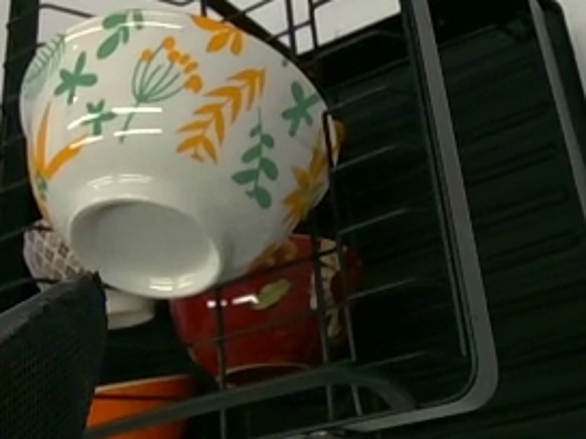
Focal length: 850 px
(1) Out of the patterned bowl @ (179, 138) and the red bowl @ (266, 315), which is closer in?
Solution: That's the patterned bowl.
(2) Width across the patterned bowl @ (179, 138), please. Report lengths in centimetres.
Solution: Approximately 9.2 cm.
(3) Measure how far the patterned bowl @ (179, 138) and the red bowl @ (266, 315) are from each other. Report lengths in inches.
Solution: Looks like 8.4 in.
